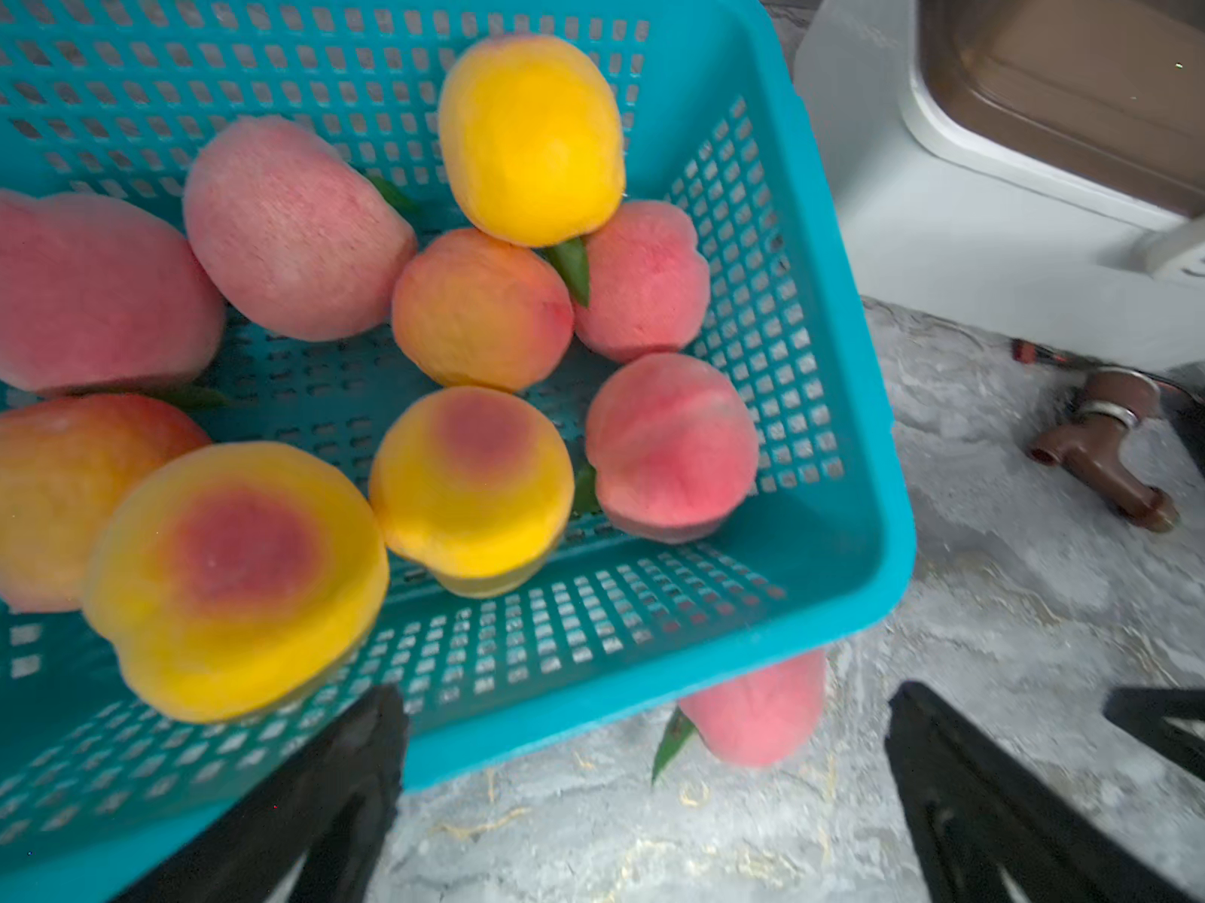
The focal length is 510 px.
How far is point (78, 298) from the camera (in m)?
0.166
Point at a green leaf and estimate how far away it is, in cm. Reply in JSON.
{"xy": [565, 255], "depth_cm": 22.1}
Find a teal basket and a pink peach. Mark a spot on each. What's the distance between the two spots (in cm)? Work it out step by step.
Teal basket: at (87, 92), depth ≈ 18.7 cm
Pink peach: at (670, 424), depth ≈ 20.6 cm
Difference in the image plane ≈ 24.6 cm
Depth difference = 20.6 − 18.7 = 1.9 cm
Straight-line distance = √(difference in the image plane² + depth difference²) = √(24.6² + 1.9²) = 24.7 cm
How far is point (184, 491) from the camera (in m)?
0.143
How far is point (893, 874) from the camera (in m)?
0.267
